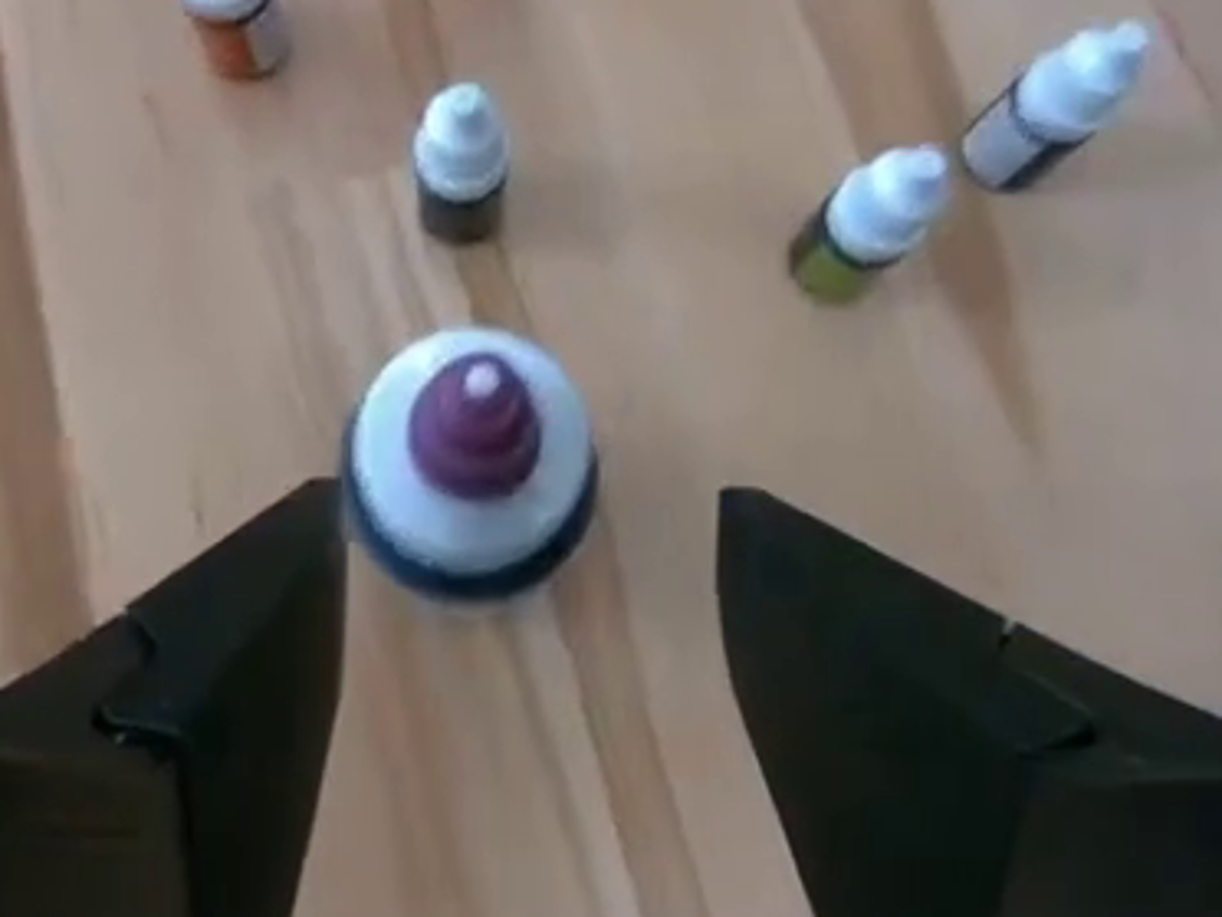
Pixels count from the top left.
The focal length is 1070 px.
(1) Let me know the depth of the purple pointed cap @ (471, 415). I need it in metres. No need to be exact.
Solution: 0.11
